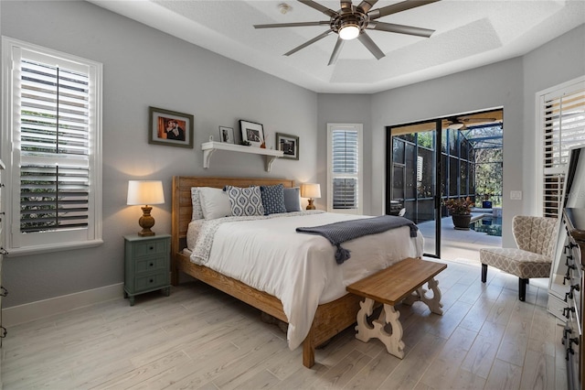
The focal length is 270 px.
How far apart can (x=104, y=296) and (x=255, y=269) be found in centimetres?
179

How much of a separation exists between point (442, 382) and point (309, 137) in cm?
409

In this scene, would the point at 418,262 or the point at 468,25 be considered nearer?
the point at 418,262

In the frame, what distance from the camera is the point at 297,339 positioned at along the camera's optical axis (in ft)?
5.70

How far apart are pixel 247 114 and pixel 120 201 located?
2.06 meters

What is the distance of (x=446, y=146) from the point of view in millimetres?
4691

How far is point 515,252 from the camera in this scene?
3.10m

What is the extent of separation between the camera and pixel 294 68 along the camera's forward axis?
410cm

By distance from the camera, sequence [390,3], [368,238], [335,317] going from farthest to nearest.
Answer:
[390,3] > [368,238] > [335,317]

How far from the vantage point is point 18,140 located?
2.31 metres

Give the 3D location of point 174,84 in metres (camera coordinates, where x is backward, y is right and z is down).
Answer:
(-3.26, -1.42, -1.32)

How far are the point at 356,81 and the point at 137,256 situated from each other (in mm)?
4082

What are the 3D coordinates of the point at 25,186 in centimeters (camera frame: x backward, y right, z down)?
(-234, -230, -7)

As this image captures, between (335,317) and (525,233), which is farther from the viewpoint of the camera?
(525,233)

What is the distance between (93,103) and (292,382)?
9.84ft

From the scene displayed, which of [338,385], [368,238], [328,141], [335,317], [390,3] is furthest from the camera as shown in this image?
[328,141]

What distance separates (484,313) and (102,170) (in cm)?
393

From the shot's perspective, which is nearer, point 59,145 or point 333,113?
point 59,145

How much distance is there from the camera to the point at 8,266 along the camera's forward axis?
227cm

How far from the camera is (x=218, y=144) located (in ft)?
11.1

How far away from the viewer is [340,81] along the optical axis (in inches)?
180

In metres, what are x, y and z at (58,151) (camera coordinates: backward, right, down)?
(-2.50, -2.15, -0.40)

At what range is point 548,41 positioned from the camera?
128 inches
